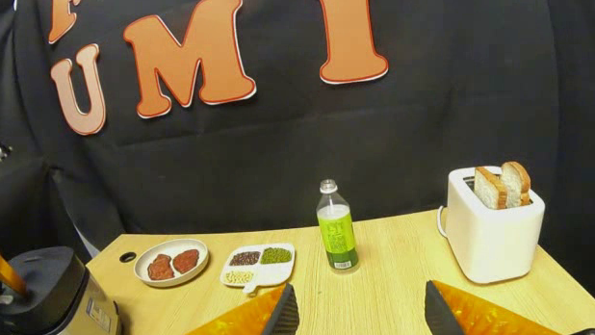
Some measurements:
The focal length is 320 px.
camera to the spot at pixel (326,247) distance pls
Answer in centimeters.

56.2

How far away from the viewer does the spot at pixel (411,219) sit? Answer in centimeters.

70.0

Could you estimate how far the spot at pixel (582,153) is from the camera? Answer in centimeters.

52.1

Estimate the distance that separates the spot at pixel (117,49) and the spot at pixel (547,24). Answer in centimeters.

119.6

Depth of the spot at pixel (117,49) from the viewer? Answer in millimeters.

713

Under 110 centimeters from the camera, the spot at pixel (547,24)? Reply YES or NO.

YES

